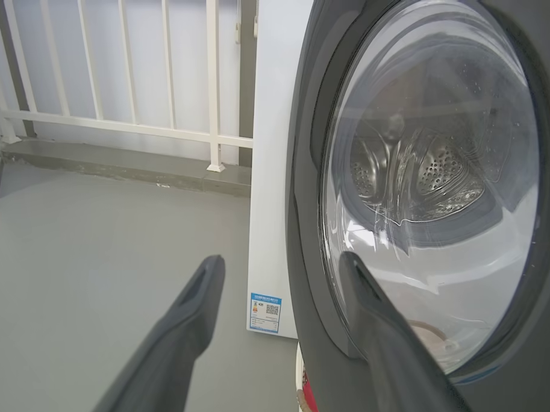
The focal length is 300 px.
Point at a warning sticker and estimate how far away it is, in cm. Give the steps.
Pixel: (265, 305)
Edge pixels: (250, 311), (279, 314)
Size in pixels = sqrt((279 - 250)^2 + (314 - 311)^2) = 29 px
Real size ≈ 6.3 cm
Depth = focal length * real size / size in pixels = 300 * 6.3 / 29 = 65.2 cm
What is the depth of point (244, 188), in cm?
126.0
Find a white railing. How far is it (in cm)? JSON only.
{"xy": [3, 113], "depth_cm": 140.5}
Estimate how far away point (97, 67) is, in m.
1.249
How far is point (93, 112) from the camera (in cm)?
135.9
